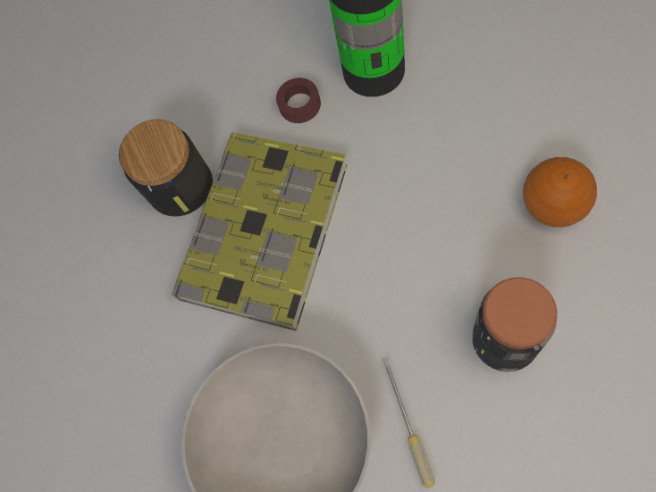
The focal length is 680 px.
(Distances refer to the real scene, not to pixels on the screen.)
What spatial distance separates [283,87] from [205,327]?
0.987 ft

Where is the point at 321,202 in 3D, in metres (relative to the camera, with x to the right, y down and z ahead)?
(-0.007, -0.048, 0.753)

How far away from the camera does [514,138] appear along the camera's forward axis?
0.777 meters

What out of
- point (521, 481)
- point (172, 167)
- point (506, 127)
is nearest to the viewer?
point (521, 481)

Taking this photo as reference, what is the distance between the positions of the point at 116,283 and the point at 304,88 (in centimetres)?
32.0

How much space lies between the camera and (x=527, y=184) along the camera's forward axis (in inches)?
27.75

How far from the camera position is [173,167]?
712 mm

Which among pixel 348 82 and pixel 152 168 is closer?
pixel 152 168

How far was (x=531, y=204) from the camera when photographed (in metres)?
0.702

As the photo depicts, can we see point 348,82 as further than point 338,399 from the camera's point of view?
Yes

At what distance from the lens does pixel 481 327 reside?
61.0 cm

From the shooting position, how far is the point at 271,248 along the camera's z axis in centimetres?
74.2

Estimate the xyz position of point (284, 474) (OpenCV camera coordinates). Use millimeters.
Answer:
(-43, 229, 678)

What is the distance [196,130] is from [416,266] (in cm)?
32.1

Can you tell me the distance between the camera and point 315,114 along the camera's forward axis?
0.822 meters

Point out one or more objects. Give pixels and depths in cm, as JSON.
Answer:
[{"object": "jar", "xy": [514, 323], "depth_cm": 58.7}, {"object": "screwdriver", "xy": [414, 440], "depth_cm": 66.5}, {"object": "book", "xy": [262, 230], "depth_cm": 75.0}]

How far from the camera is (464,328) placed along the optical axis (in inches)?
27.94

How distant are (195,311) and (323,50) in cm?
36.2
